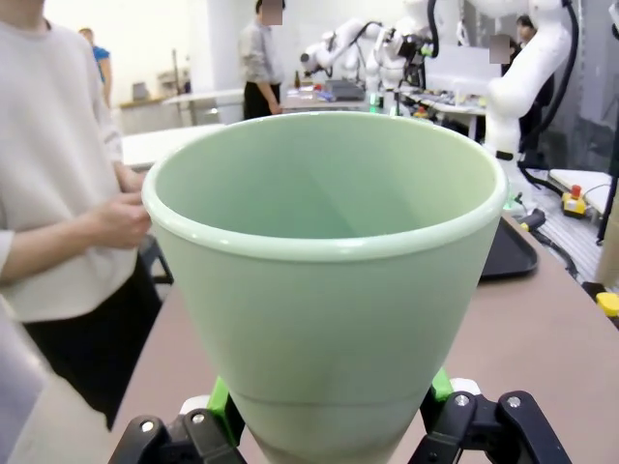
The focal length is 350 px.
Measure how far the cup at 328,271 and the spot at 113,306 are from each other. Give it in centimeters.

63.8 centimeters

The cup at 328,271 and the spot at 324,92: which is further from the camera?

The spot at 324,92

Distance of the spot at 113,306 from the lens? Give it in centimeters.

56.7 centimeters

Which is at less depth: the spot at 564,337 or the spot at 87,114?

The spot at 564,337

